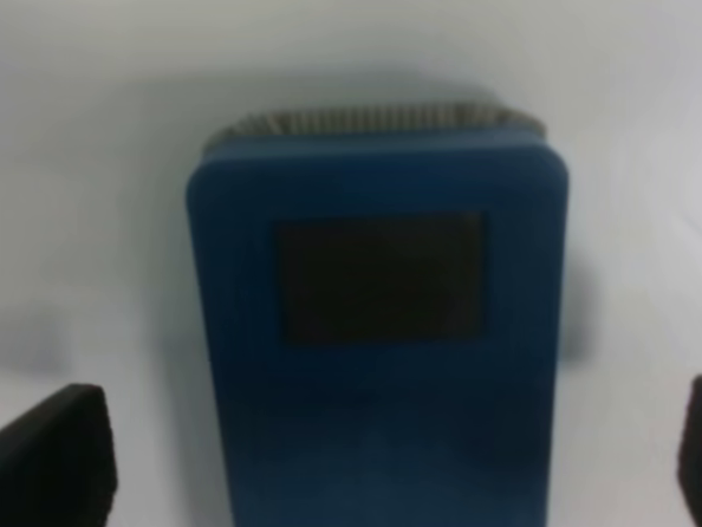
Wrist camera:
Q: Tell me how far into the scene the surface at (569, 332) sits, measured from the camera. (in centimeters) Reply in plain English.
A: Judging by eye, the surface at (569, 332) is 14.7cm from the camera.
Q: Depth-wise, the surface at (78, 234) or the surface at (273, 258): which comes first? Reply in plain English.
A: Between the surface at (78, 234) and the surface at (273, 258), the one closer to the camera is the surface at (273, 258).
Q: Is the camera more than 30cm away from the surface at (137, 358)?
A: no
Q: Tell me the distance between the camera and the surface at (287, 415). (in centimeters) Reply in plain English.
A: Judging by eye, the surface at (287, 415) is 12.7cm from the camera.
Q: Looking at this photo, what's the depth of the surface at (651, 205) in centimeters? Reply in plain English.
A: The estimated depth of the surface at (651, 205) from the camera is 13.9cm.
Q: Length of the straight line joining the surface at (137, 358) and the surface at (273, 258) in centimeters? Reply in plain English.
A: Measured point to point, the surface at (137, 358) and the surface at (273, 258) are 4.8cm apart.
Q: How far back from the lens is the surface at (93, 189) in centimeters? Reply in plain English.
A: The distance between the camera and the surface at (93, 189) comes out to 13.8cm.
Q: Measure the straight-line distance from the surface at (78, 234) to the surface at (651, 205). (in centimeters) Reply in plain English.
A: The estimated distance from the surface at (651, 205) to the surface at (78, 234) is 11.1cm.
